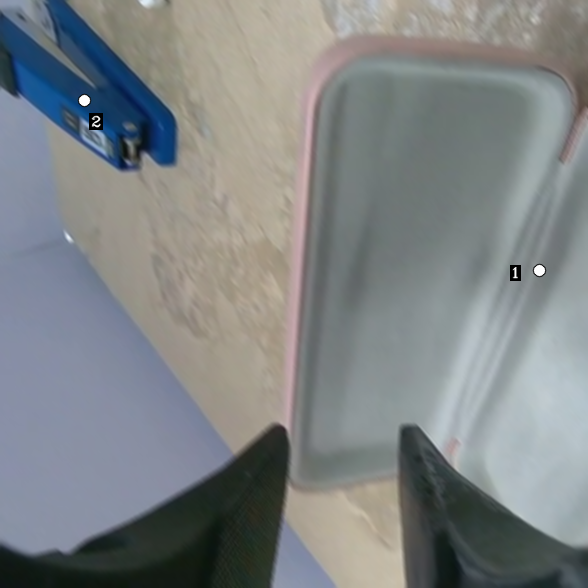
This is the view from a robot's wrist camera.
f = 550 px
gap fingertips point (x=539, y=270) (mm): 83
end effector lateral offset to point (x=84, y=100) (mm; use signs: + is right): -144
